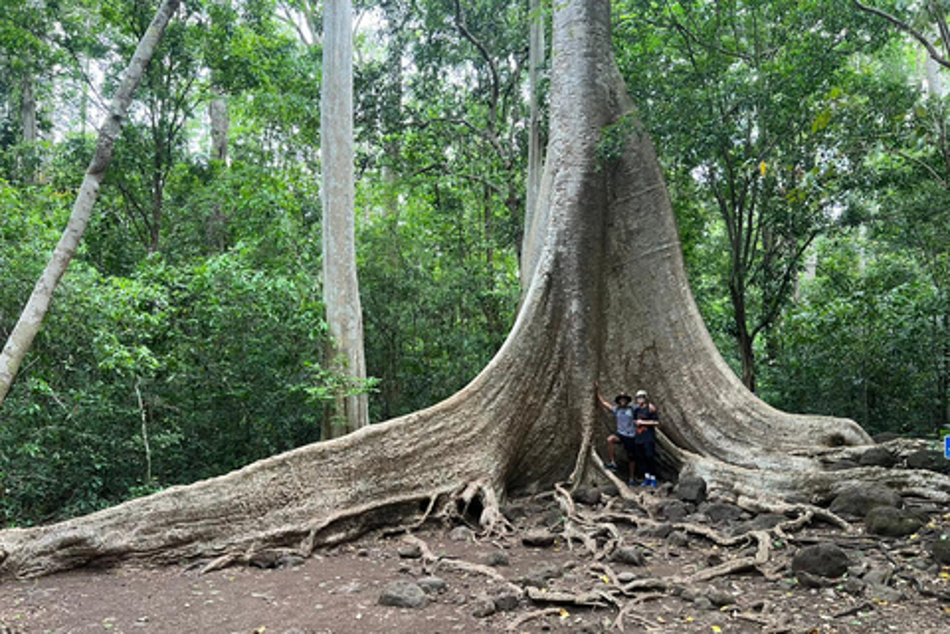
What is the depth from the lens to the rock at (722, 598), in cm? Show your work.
Edge pixels: (705, 593), (736, 603)
Physical span across the line of sight ~ 19.9 cm
Span in the image = sqrt((736 - 705)**2 + (603 - 593)**2) = 33 px
Focal length ~ 650 px
Distance = focal length * physical span / span in the image = 650 * 19.9 / 33 = 392.0 cm
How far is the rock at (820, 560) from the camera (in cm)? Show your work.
Edge pixels: (793, 555), (849, 565)
Physical span across the line of sight ~ 36.8 cm
Span in the image = sqrt((849 - 793)**2 + (565 - 555)**2) = 57 px
Distance = focal length * physical span / span in the image = 650 * 36.8 / 57 = 419.6 cm
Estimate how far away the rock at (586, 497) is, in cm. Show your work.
Edge pixels: (571, 493), (601, 498)
Physical span across the line of sight ~ 29.8 cm
Span in the image = sqrt((601 - 571)**2 + (498 - 493)**2) = 30 px
Distance = focal length * physical span / span in the image = 650 * 29.8 / 30 = 645.7 cm
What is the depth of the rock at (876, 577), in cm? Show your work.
Edge pixels: (861, 578), (892, 578)
Physical span across the line of sight ~ 19.0 cm
Span in the image = 892 - 861 = 31 px
Distance = focal length * physical span / span in the image = 650 * 19.0 / 31 = 398.4 cm
